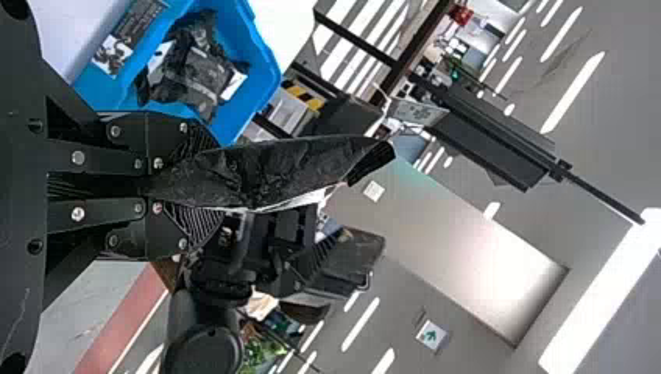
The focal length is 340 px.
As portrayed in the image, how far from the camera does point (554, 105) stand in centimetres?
466.2

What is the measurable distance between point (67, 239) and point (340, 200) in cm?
256.2

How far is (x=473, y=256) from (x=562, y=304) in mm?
668

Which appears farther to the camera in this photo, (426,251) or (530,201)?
(530,201)

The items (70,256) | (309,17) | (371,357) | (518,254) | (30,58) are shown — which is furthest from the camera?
(371,357)

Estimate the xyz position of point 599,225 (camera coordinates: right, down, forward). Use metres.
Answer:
(2.063, 0.304, 2.567)

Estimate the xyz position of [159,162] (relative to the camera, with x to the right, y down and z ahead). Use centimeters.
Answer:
(-7.5, -1.0, 14.7)

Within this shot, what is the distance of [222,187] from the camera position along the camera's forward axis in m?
0.139

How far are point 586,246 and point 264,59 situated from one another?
2.945m

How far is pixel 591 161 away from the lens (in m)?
3.217

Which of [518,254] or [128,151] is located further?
[518,254]

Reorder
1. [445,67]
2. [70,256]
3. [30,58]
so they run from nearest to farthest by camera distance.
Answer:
[30,58] < [70,256] < [445,67]

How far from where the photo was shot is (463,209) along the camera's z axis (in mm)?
2556

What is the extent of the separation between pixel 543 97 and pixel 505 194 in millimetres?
2035

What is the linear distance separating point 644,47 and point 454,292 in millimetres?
3432

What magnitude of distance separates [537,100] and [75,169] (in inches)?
250.45

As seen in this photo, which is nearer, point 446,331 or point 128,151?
point 128,151

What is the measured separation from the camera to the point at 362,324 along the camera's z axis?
5.529 metres

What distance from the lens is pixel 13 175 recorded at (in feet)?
0.280

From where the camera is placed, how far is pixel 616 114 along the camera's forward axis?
3291 mm

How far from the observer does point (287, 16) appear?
26.67 inches

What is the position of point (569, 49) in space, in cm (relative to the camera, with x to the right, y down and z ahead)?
(378.3, -216.9, 529.0)

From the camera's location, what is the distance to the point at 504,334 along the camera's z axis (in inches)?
98.70
